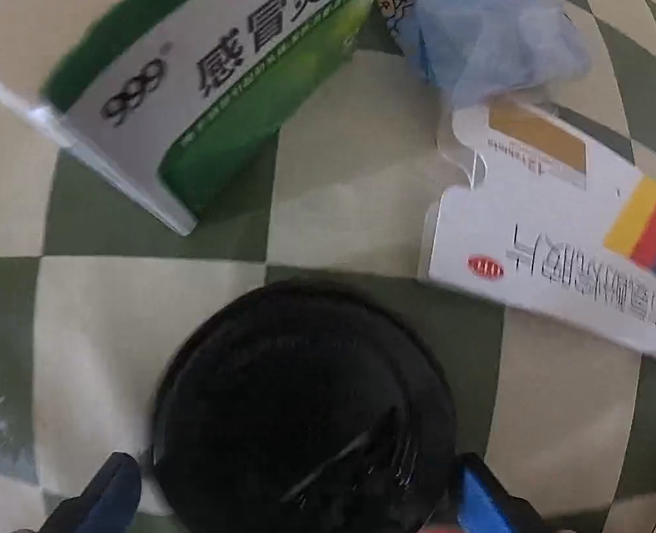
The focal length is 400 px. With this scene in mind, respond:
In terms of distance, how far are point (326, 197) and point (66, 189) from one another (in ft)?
0.282

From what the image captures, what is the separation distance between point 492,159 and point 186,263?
3.99 inches

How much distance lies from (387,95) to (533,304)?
0.081 m

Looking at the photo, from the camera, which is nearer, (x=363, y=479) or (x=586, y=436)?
(x=363, y=479)

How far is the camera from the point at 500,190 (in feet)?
0.392

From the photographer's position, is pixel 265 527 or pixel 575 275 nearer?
pixel 265 527

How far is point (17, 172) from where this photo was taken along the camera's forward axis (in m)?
0.110

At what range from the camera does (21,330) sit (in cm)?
10.4

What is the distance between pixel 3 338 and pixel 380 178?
0.445 ft

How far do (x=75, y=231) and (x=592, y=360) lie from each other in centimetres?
18.1

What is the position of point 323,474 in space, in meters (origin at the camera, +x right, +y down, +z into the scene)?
(-0.001, 0.053, 0.092)

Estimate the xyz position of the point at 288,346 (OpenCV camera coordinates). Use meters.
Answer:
(-0.010, 0.020, 0.097)

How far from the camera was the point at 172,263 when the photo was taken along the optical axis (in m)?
0.111

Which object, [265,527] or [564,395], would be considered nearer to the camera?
[265,527]

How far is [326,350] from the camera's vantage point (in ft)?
0.320

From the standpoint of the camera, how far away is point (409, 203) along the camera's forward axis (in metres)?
0.120

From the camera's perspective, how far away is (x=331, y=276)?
11.4 cm

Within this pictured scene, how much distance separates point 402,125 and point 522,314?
0.232 ft

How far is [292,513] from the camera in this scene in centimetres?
8.9

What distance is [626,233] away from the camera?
126 mm

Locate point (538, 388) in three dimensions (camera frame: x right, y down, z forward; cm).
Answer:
(7.0, 3.7, 11.4)
